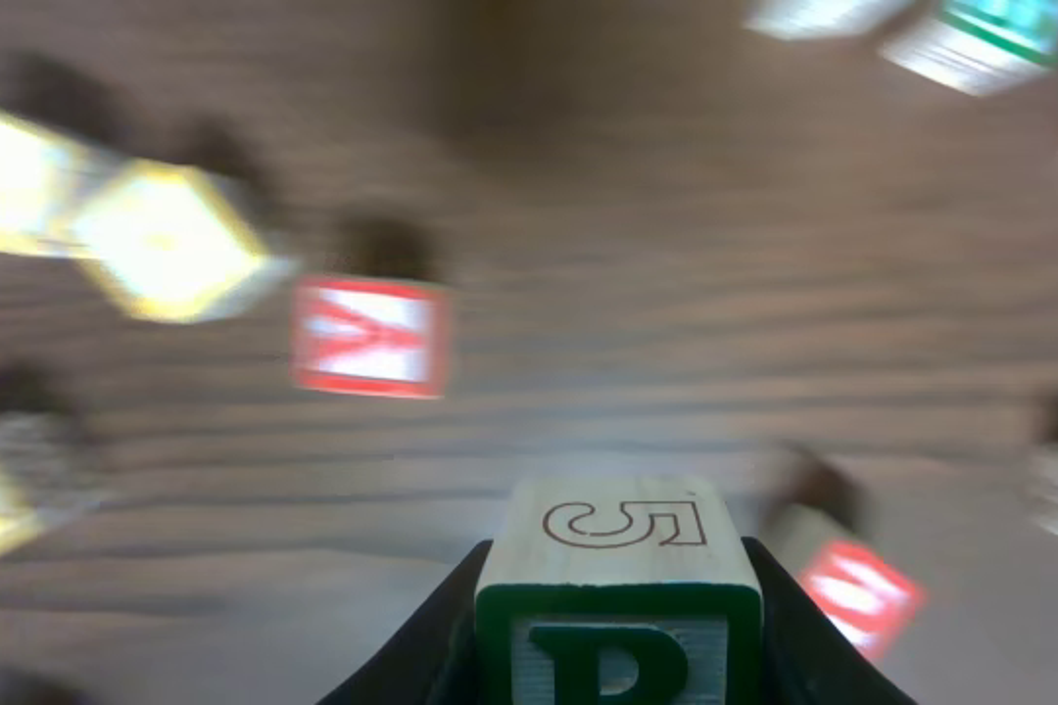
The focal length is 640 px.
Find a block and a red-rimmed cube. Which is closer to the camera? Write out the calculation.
Block: at (616, 590), depth ≈ 6.6 cm
Red-rimmed cube: at (373, 322), depth ≈ 16.5 cm
Comparison: 6.6 < 16.5
Closer: block
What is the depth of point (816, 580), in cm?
19.0
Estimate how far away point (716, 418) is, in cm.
21.1
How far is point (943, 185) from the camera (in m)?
0.21
